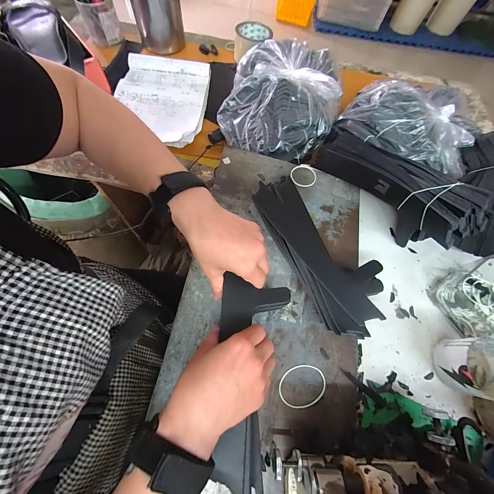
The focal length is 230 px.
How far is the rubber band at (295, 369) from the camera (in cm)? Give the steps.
Edge pixels: (278, 387), (325, 387)
Actual size ≈ 6.1 cm
Apparent size = 325 - 278 = 47 px
Distance = focal length × actual size / apparent size = 230 × 6.1 / 47 = 29.9 cm
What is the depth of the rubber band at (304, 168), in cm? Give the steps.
Edge pixels: (289, 176), (316, 176)
Actual size ≈ 4.8 cm
Apparent size = 316 - 289 = 27 px
Distance = focal length × actual size / apparent size = 230 × 4.8 / 27 = 40.9 cm
